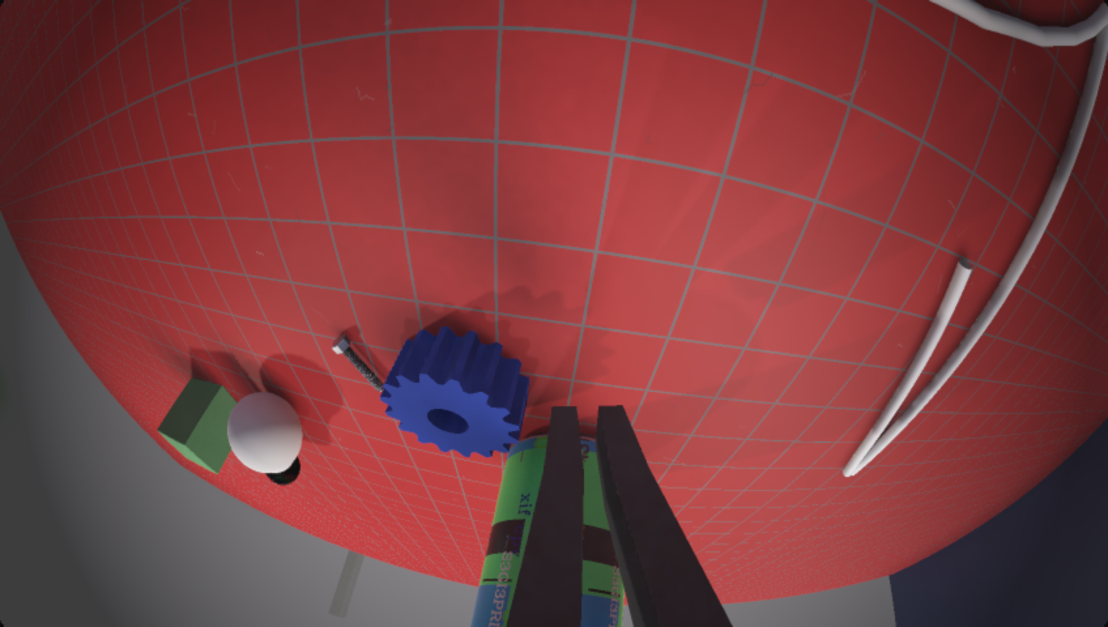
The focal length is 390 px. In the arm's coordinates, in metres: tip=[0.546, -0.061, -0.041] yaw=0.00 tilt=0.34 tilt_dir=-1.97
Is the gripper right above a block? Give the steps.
Block: at (200, 423)
Where the gripper would land: (592, 345)
Offset right in the picture ≈ -0.221 m
Offset up in the picture ≈ -0.077 m
Picture right, in the arm's axes = (cos(yaw), sin(yaw)) = (cos(0.00), sin(0.00)) = (1.000, 0.000)
Picture up, in the arm's axes = (-sin(yaw), cos(yaw)) = (0.000, 1.000)
Move = offset right × picture right + offset up × picture up = -0.221 × (1.000, 0.000) + (-0.077) × (0.000, 1.000) = (-0.221, -0.077) m
Target = tip + move = (0.546, -0.061) + (-0.221, -0.077) = (0.325, -0.138) m
Distance to move = √((-0.221)² + (-0.077)²) = 0.234 m
Lined up (within 0.02 m)? 0.234 ≥ 0.02, so no
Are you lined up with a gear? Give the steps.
Gear: at (459, 391)
Where the gripper would land: (592, 345)
Offset right in the picture ≈ -0.037 m
Offset up in the picture ≈ -0.004 m
Picture right, in the arm's axes = (cos(yaw), sin(yaw)) = (cos(0.00), sin(0.00)) = (1.000, 0.000)
Picture up, in the arm's axes = (-sin(yaw), cos(yaw)) = (0.000, 1.000)
Move = offset right × picture right + offset up × picture up = -0.037 × (1.000, 0.000) + (-0.004) × (0.000, 1.000) = (-0.037, -0.004) m
Target = tip + move = (0.546, -0.061) + (-0.037, -0.004) = (0.509, -0.065) m
Distance to move = √((-0.037)² + (-0.004)²) = 0.037 m
Lined up (within 0.02 m)? 0.037 ≥ 0.02, so no
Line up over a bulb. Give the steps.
Bulb: at (267, 436)
Where the gripper would land: (592, 345)
Offset right in the picture ≈ -0.145 m
Offset up in the picture ≈ -0.059 m
Picture right, in the arm's axes = (cos(yaw), sin(yaw)) = (cos(0.00), sin(0.00)) = (1.000, 0.000)
Picture up, in the arm's axes = (-sin(yaw), cos(yaw)) = (0.000, 1.000)
Move = offset right × picture right + offset up × picture up = -0.145 × (1.000, 0.000) + (-0.059) × (0.000, 1.000) = (-0.145, -0.059) m
Target = tip + move = (0.546, -0.061) + (-0.145, -0.059) = (0.401, -0.120) m
Distance to move = √((-0.145)² + (-0.059)²) = 0.157 m
Lined up before moving (within 0.02 m)? 0.157 ≥ 0.02, so no
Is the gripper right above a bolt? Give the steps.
Bolt: at (357, 361)
Where the gripper would land: (592, 345)
Offset right in the picture ≈ -0.085 m
Offset up in the picture ≈ -0.018 m
Picture right, in the arm's axes = (cos(yaw), sin(yaw)) = (cos(0.00), sin(0.00)) = (1.000, 0.000)
Picture up, in the arm's axes = (-sin(yaw), cos(yaw)) = (0.000, 1.000)
Move = offset right × picture right + offset up × picture up = -0.085 × (1.000, 0.000) + (-0.018) × (0.000, 1.000) = (-0.085, -0.018) m
Target = tip + move = (0.546, -0.061) + (-0.085, -0.018) = (0.461, -0.079) m
Distance to move = √((-0.085)² + (-0.018)²) = 0.087 m
Lined up (within 0.02 m)? 0.087 ≥ 0.02, so no
